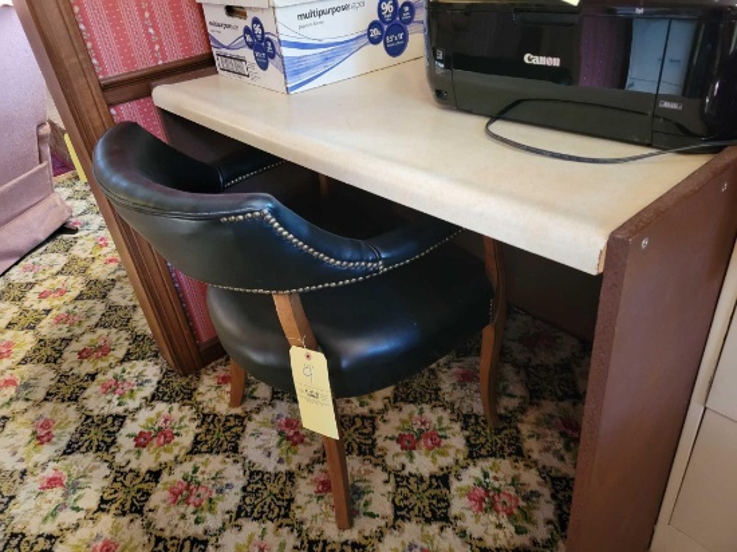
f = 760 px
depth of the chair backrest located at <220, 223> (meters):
1.05
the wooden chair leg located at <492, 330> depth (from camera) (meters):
1.57
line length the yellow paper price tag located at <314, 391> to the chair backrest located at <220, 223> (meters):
0.38
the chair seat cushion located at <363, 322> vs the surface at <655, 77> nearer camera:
surface at <655, 77>
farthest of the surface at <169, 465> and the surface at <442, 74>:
surface at <169, 465>
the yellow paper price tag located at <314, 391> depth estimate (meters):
1.30
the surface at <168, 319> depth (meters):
1.90
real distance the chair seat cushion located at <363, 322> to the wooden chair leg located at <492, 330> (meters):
0.35
